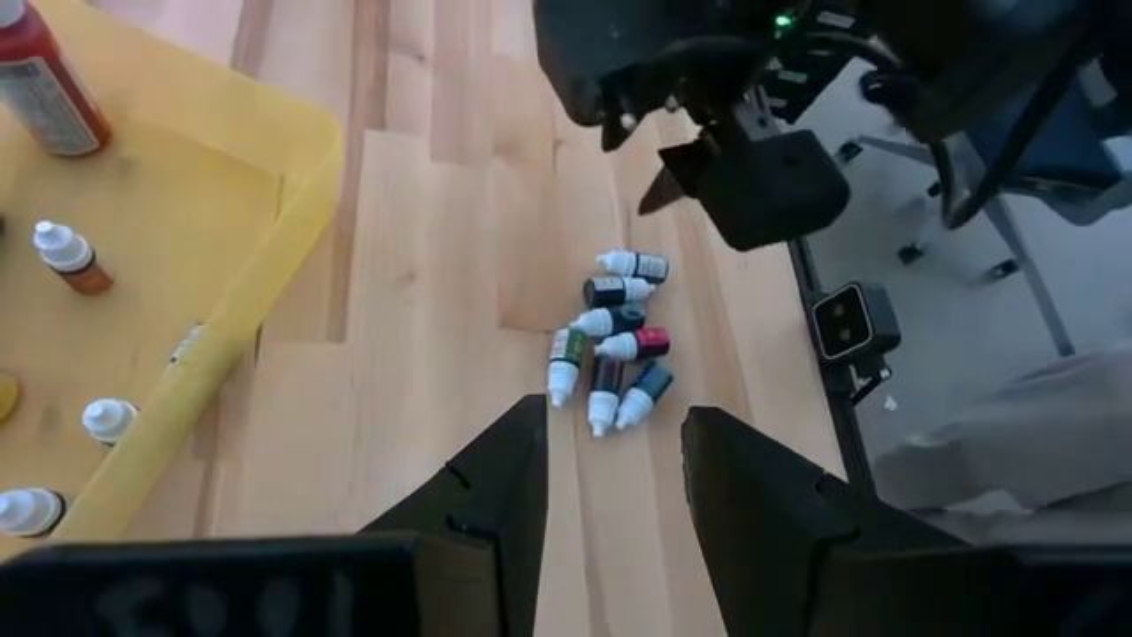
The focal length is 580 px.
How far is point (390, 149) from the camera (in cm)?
38.2
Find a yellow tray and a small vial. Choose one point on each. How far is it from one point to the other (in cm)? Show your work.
Yellow tray: at (198, 206), depth: about 33.0 cm
Small vial: at (650, 386), depth: about 34.6 cm
Gap across the image: about 28.4 cm
Depth gap = 34.6 - 33.0 = 1.6 cm
Total distance = sqrt(gap across the image^2 + depth gap^2) = sqrt(28.4^2 + 1.6^2) = 28.4 cm
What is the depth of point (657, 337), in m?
0.36
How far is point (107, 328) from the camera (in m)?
0.29
